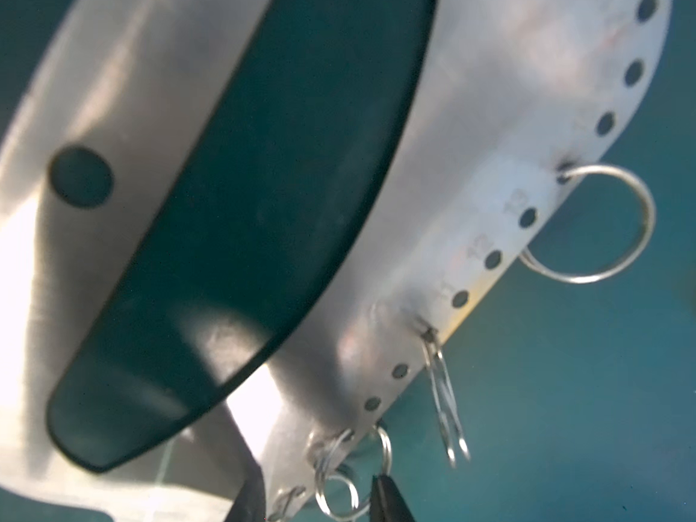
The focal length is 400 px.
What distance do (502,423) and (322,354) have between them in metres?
0.071

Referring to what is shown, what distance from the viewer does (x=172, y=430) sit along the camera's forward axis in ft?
0.252

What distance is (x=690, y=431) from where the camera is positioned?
0.180m

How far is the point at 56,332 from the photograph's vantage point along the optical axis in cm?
6.0

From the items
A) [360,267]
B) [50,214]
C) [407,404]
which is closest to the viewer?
[50,214]

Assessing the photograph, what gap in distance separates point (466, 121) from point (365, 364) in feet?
0.160

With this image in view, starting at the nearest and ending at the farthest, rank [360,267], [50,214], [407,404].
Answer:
[50,214] < [360,267] < [407,404]

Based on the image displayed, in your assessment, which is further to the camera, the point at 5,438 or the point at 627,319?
the point at 627,319

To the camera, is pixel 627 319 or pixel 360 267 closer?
pixel 360 267

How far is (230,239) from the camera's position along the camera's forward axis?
6.4 cm

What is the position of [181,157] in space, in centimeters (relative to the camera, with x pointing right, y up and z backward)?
(-2.4, 1.3, -5.6)

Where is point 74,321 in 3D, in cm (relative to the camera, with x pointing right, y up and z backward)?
(-4.3, -0.9, -6.0)

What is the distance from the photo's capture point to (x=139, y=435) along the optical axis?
75 mm

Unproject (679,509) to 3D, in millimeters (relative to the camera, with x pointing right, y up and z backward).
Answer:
(179, -126, -233)

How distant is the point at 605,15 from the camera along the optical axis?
0.070m

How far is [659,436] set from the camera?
17.1 cm

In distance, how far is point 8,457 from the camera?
67 mm

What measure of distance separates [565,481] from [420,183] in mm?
145

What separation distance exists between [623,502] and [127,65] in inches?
9.69

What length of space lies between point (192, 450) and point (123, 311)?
35 millimetres

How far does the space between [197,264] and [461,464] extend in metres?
0.103

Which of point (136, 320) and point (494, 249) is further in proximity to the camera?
point (494, 249)

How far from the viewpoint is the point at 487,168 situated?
7.5cm
